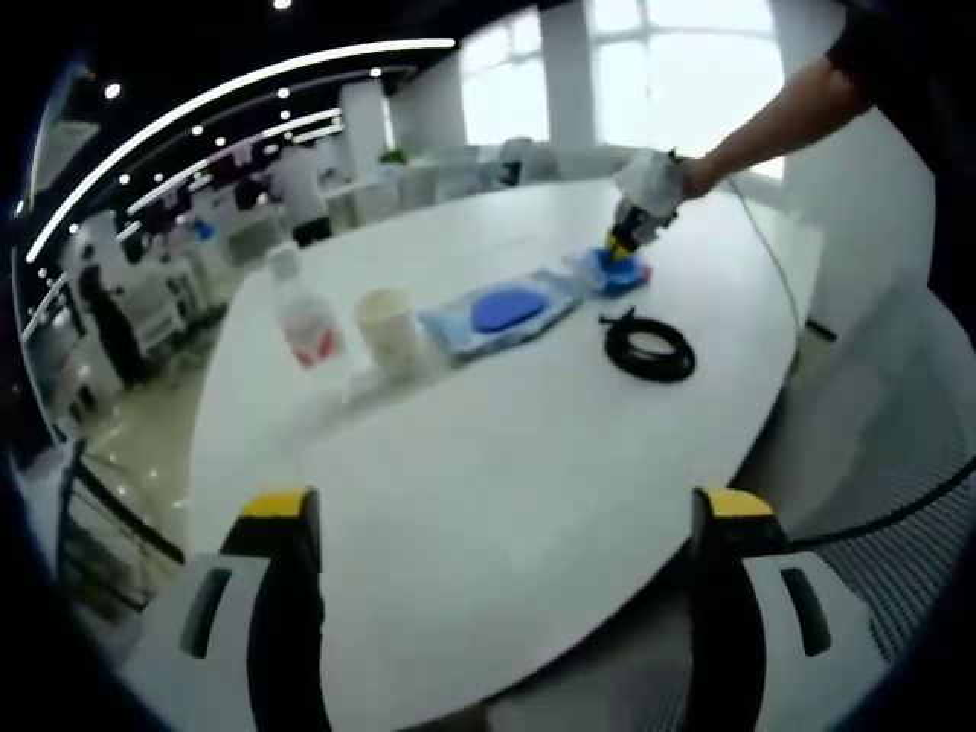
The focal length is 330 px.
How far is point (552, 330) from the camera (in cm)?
40.2
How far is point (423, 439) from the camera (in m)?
0.283
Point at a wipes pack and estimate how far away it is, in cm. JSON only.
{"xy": [504, 310], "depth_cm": 42.4}
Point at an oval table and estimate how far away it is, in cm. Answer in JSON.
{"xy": [504, 458], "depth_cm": 26.2}
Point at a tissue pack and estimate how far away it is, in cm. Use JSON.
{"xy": [616, 275], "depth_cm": 45.7}
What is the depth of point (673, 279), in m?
0.497
